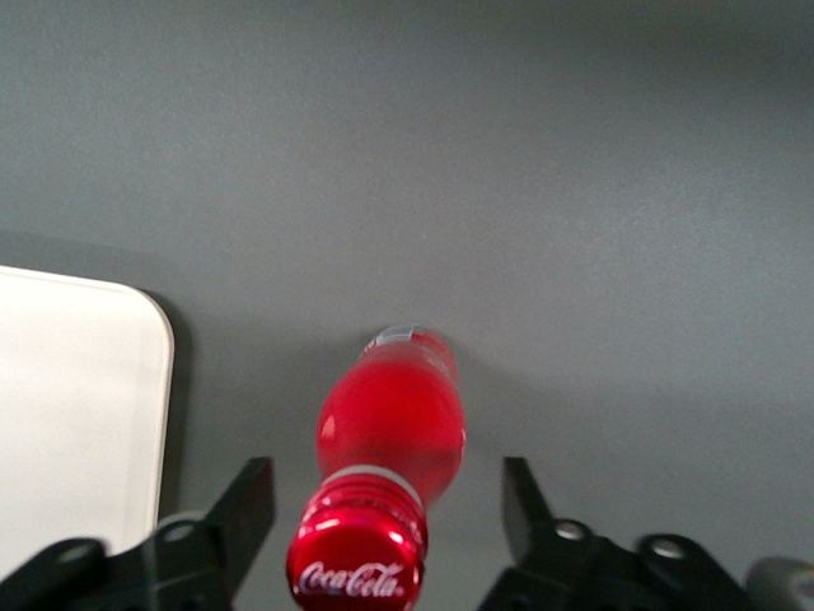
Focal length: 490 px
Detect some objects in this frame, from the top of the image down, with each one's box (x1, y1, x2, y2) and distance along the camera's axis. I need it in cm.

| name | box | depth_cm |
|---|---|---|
| white tray | [0, 266, 173, 579] | 28.4 |
| red Coca-Cola bottle | [286, 326, 466, 611] | 14.2 |

